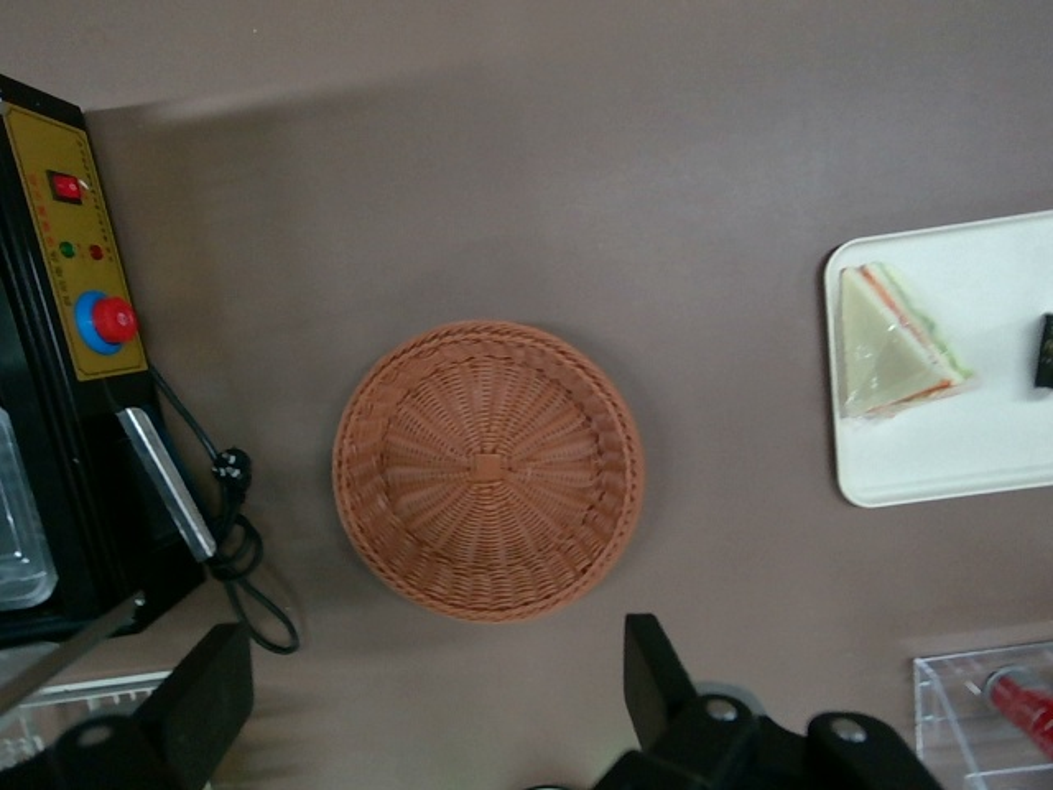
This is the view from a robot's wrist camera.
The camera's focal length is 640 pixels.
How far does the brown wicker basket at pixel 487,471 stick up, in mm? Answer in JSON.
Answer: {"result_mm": 54}
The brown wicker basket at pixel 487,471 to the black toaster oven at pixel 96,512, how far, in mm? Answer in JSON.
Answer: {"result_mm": 346}
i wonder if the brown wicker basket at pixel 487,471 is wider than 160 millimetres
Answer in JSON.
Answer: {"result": true}
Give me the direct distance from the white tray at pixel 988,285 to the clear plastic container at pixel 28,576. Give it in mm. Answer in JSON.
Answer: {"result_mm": 932}
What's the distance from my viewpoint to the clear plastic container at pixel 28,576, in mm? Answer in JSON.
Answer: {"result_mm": 572}
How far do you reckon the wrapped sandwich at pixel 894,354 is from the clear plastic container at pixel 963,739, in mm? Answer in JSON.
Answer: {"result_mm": 426}
